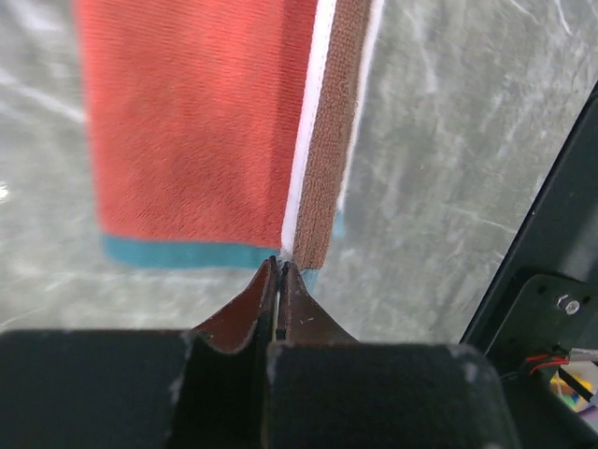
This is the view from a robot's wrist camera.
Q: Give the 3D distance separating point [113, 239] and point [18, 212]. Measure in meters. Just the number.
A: 0.042
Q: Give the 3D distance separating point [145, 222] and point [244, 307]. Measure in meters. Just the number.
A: 0.102
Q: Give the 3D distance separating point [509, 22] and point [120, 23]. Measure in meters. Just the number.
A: 0.177
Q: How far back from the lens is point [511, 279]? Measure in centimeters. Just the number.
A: 23.6
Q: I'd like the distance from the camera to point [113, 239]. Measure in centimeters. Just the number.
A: 17.7
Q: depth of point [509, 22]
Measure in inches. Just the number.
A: 6.9
